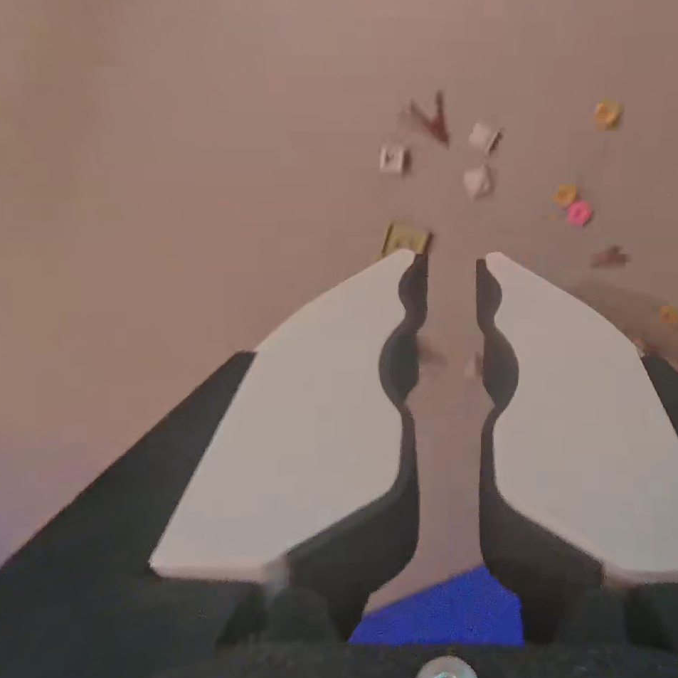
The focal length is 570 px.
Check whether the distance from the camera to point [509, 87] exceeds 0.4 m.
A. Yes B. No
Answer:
B
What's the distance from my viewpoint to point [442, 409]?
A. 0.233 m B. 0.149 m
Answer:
A
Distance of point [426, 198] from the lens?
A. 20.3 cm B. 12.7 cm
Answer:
A
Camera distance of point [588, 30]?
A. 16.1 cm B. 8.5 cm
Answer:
A
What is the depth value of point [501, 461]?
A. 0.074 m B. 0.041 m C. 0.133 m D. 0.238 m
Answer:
A
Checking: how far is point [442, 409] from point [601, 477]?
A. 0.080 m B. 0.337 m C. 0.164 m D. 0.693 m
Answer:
C
